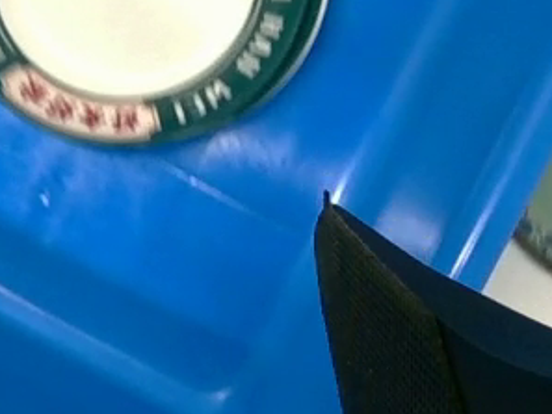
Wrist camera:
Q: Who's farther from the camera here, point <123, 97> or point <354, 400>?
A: Point <123, 97>.
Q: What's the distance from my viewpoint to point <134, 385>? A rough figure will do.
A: 16 inches.
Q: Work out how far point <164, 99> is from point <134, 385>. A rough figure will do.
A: 6 inches.
